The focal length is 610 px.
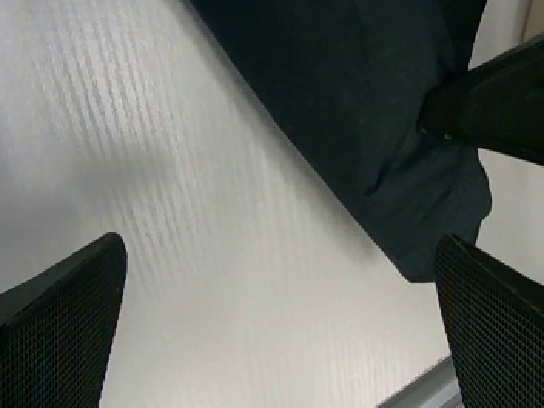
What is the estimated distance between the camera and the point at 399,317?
27.1 centimetres

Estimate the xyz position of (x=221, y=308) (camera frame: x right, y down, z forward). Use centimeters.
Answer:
(-1.7, 3.6, 21.1)

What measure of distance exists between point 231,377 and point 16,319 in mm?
133

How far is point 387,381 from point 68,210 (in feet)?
0.554

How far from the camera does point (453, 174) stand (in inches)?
8.13

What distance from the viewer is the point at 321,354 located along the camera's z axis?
0.245m

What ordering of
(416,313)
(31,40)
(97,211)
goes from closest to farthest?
(31,40), (97,211), (416,313)

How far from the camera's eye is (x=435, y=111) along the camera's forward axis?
0.633 feet

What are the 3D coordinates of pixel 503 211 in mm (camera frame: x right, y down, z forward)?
(118, 4, 304)

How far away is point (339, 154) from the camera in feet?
0.655

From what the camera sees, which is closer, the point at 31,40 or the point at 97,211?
the point at 31,40

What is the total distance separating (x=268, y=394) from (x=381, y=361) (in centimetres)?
6.2

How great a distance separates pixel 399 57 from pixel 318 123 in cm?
3.3

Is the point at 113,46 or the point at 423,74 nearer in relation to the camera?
the point at 113,46

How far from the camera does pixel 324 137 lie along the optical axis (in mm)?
198

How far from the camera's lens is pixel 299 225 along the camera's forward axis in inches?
8.86

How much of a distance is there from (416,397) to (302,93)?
0.565 feet

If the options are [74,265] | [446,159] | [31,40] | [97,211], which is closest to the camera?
[74,265]

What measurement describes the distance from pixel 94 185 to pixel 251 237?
60 mm

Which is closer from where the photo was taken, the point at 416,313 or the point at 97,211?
the point at 97,211

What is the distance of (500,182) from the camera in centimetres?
29.9

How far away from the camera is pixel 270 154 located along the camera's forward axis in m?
0.211

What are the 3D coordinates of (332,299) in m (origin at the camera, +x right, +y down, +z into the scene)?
(0.024, 0.038, 0.243)
